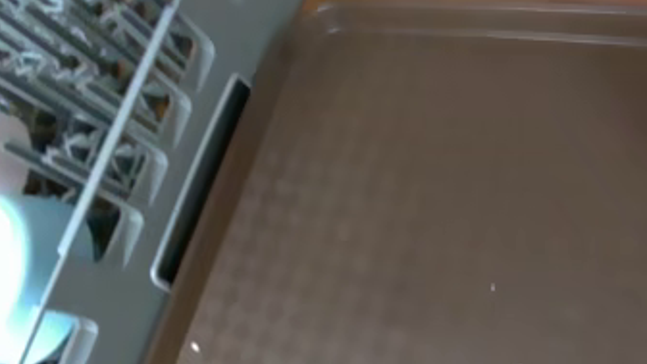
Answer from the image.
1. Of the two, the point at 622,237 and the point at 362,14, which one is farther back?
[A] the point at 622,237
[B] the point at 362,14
[B]
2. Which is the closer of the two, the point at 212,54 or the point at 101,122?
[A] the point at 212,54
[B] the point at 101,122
[A]
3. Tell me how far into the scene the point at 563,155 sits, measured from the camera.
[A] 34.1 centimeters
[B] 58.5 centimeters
[A]
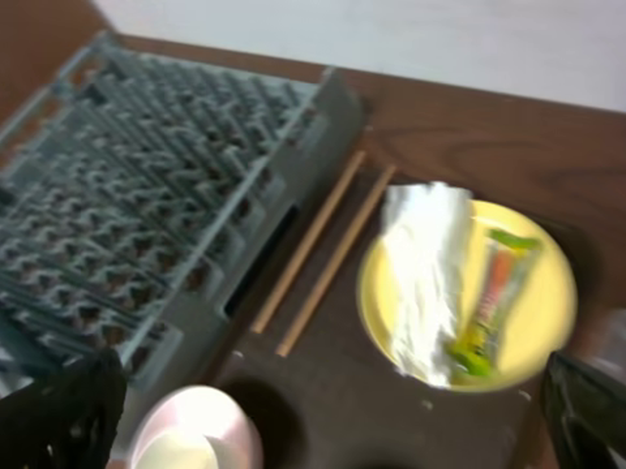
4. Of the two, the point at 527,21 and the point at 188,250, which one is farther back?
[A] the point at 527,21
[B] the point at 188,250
[B]
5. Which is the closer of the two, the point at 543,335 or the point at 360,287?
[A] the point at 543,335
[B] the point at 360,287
[A]
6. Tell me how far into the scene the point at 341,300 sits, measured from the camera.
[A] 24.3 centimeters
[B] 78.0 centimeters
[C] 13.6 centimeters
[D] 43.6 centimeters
[D]
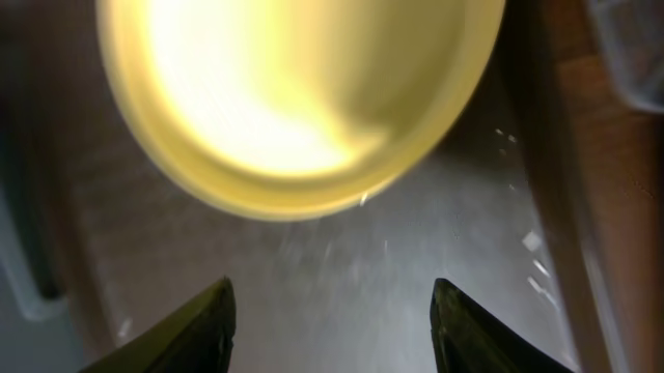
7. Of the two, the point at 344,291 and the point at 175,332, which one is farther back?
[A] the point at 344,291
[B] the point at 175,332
[A]
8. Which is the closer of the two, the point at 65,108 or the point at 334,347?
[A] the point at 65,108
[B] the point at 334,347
[B]
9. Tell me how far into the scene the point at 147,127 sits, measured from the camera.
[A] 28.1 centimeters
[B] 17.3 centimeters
[B]
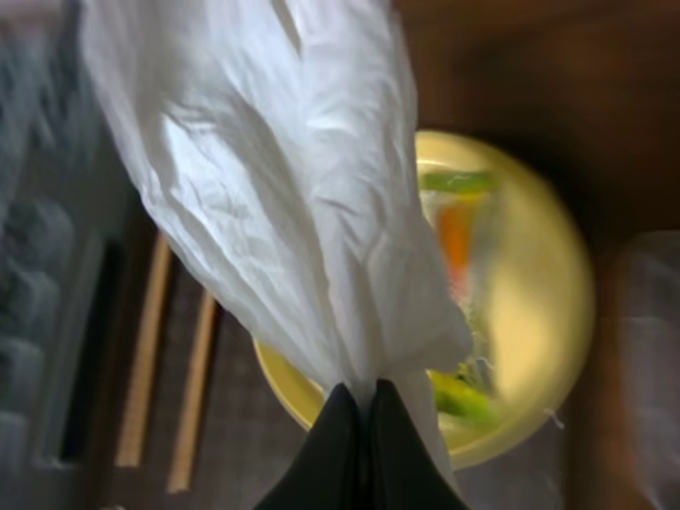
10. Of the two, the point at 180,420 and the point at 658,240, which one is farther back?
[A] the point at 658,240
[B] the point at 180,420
[B]
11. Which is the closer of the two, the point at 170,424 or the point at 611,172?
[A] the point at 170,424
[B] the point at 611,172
[B]
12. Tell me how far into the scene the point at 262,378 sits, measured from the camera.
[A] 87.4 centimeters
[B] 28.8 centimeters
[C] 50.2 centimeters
[B]
